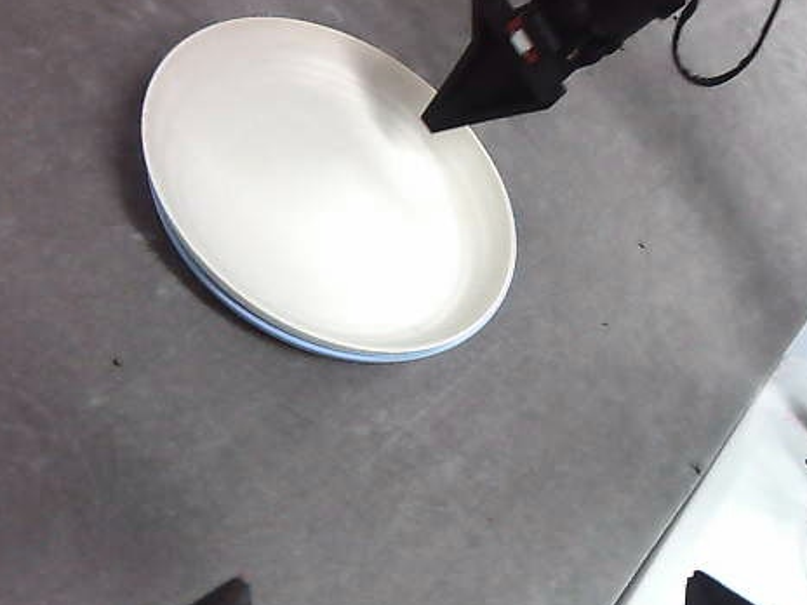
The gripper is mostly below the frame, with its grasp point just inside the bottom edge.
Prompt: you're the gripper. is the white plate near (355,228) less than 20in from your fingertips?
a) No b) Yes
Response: b) Yes

